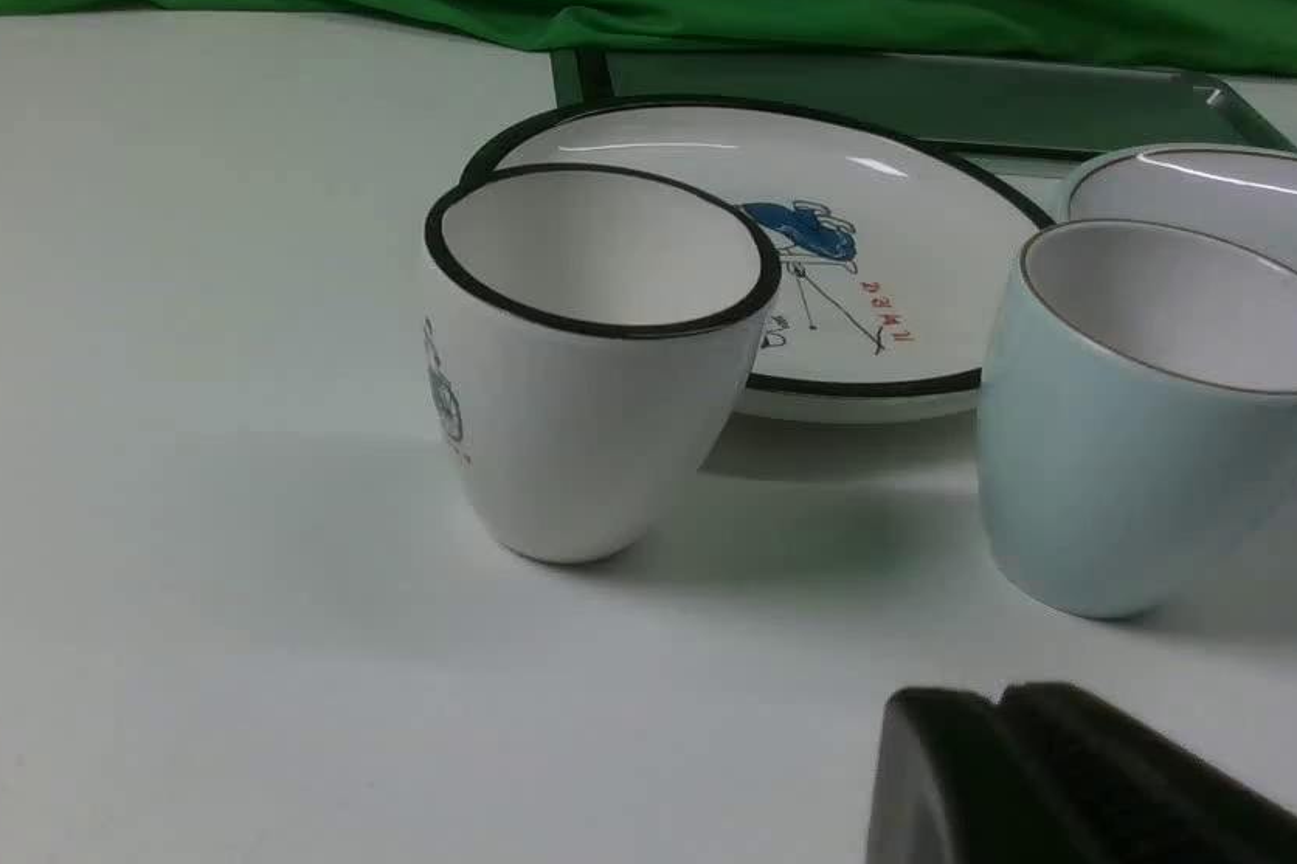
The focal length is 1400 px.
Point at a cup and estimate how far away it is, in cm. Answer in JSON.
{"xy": [1145, 436], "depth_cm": 28.5}
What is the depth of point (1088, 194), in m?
0.471
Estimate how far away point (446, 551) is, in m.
0.335
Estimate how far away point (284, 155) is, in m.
0.500
